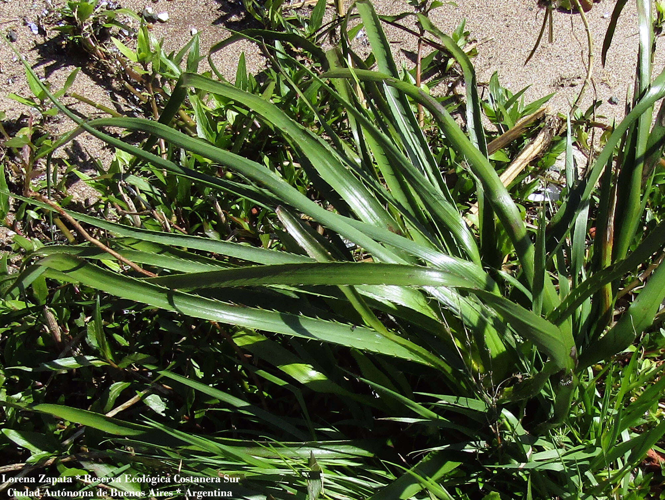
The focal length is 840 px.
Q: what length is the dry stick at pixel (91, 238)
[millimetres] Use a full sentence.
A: Lengthwise, the dry stick at pixel (91, 238) comes in at around 184 millimetres.
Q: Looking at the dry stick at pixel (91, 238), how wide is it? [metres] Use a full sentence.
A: The real width of the dry stick at pixel (91, 238) is roughly 0.006 metres.
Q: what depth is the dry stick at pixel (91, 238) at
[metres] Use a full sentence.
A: The dry stick at pixel (91, 238) sits 1.047 metres from the camera.
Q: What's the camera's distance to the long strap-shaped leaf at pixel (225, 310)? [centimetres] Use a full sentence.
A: The camera sees the long strap-shaped leaf at pixel (225, 310) at a depth of 97.0 centimetres.
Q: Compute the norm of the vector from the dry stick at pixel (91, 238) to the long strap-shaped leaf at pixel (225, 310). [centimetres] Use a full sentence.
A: The long strap-shaped leaf at pixel (225, 310) lies at a distance from the dry stick at pixel (91, 238) of about 21.1 centimetres.
